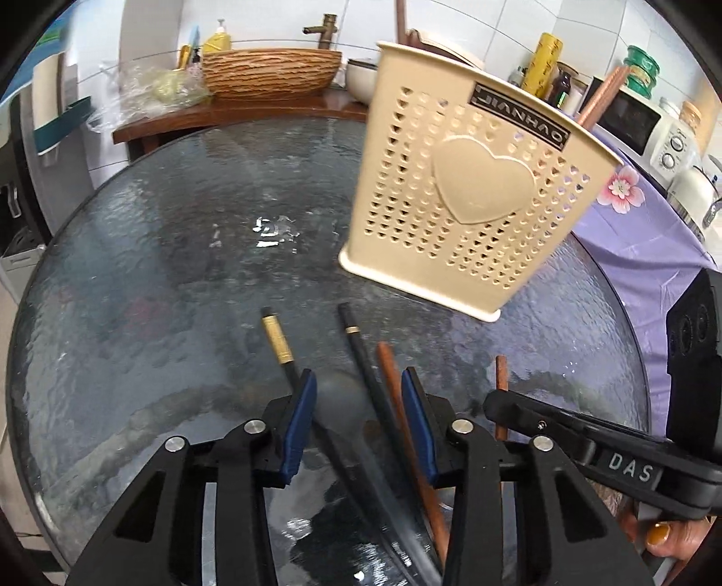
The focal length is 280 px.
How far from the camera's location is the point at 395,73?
95 mm

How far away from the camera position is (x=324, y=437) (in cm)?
13.1

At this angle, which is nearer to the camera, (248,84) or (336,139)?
(336,139)

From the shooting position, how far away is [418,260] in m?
0.183

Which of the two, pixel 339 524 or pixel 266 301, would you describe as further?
pixel 266 301

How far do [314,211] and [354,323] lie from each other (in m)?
0.128

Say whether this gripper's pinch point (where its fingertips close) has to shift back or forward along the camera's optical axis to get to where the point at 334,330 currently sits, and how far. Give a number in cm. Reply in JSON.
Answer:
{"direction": "forward", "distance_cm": 4.3}

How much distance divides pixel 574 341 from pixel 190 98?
2.832 feet

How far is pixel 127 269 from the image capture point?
165 mm

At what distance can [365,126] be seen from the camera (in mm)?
472

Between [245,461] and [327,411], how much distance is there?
8.0 cm

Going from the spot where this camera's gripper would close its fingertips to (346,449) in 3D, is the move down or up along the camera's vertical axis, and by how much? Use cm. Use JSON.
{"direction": "down", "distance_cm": 4.1}

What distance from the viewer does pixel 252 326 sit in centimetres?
16.3

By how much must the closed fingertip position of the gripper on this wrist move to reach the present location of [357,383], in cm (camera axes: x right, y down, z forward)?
(-0.2, 1.1, 2.3)

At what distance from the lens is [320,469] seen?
0.120 meters

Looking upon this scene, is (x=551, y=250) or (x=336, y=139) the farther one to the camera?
(x=336, y=139)

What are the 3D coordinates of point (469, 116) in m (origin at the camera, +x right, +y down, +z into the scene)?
(0.051, -0.088, 0.101)

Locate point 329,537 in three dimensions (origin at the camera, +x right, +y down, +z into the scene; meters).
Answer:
(-0.015, 0.114, 0.098)

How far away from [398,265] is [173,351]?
160mm

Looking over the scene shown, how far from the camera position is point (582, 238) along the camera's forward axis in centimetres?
48.3

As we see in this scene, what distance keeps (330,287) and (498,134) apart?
145 millimetres

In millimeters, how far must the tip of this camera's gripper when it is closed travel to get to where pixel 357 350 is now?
35

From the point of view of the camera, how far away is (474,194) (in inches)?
5.19

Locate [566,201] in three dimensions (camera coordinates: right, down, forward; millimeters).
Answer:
(112, -55, 113)

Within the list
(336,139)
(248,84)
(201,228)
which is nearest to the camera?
(201,228)

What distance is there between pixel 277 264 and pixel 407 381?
0.450ft

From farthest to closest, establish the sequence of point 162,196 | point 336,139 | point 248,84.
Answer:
1. point 248,84
2. point 336,139
3. point 162,196
